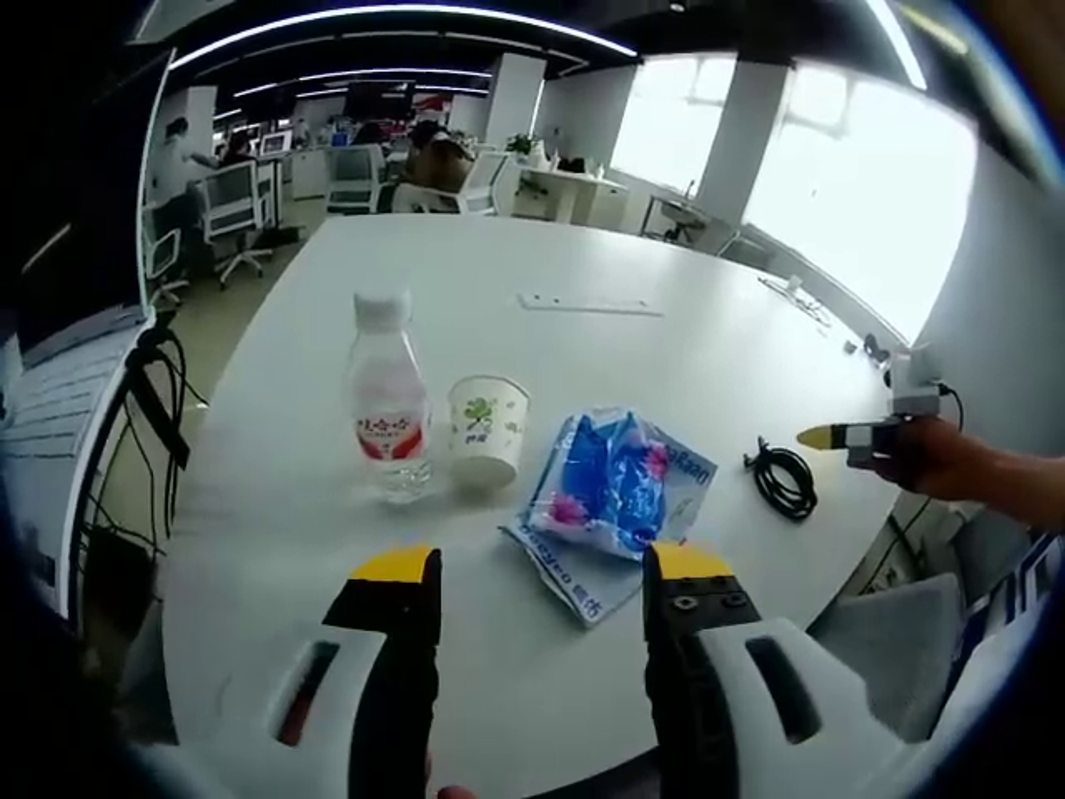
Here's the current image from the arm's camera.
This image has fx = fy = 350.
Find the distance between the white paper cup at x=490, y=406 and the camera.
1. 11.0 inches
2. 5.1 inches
1
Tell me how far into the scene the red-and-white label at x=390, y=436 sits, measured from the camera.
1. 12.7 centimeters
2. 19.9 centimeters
2
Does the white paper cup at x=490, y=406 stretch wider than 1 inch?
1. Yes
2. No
1
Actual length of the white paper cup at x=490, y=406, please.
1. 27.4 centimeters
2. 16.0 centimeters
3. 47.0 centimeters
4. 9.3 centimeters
4
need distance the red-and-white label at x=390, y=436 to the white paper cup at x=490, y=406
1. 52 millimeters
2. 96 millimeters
2
